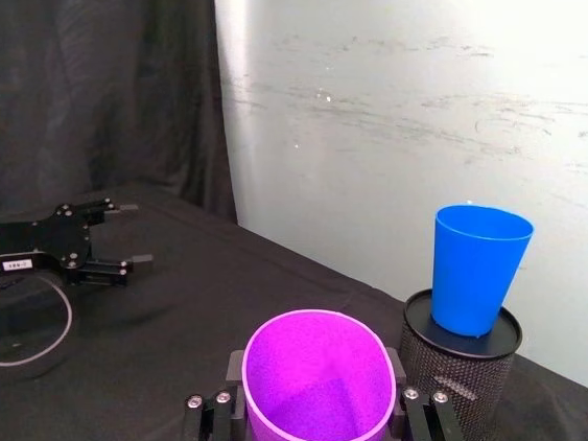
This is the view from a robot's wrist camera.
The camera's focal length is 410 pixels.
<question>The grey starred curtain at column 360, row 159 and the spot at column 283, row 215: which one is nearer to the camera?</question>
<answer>I can't see the grey starred curtain here.</answer>
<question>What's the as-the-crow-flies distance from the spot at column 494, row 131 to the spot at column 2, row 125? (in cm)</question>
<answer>Straight-line distance, the spot at column 494, row 131 to the spot at column 2, row 125: 82.3 centimetres.</answer>
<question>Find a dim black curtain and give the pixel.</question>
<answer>column 77, row 82</answer>
